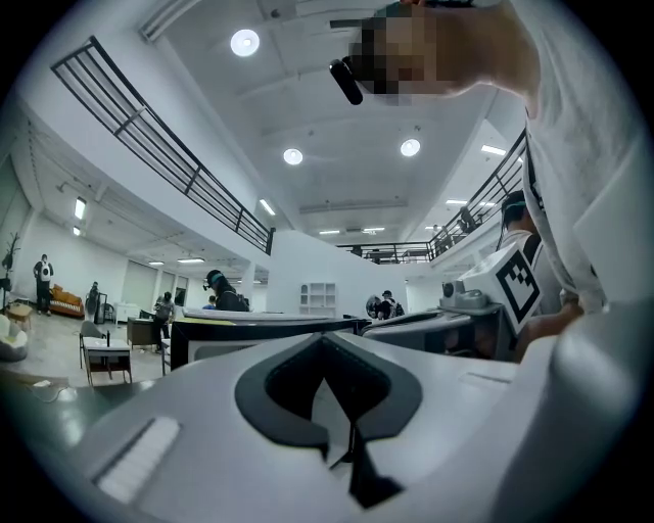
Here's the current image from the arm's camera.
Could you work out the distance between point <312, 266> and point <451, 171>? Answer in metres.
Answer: 5.76 m.
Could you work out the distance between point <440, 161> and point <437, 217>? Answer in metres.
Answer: 3.43 m.
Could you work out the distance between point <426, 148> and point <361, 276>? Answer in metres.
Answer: 4.66 m.
